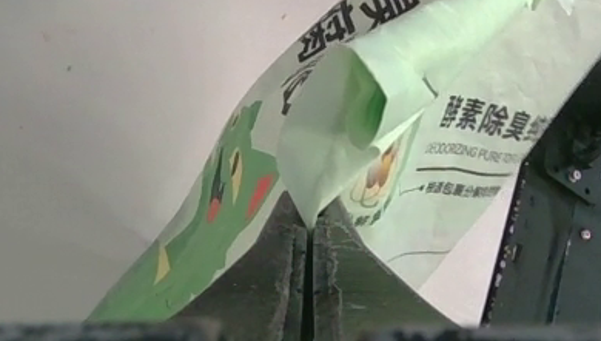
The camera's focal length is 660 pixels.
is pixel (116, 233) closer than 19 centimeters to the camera no
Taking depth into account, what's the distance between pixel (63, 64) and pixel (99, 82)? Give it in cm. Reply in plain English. About 2.5 centimeters.
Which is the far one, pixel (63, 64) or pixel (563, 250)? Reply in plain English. I think pixel (563, 250).
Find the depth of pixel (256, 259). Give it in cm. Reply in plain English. I'd say 10.3 centimeters.
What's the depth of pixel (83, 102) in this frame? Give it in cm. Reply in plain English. Depth: 43.2 centimeters.
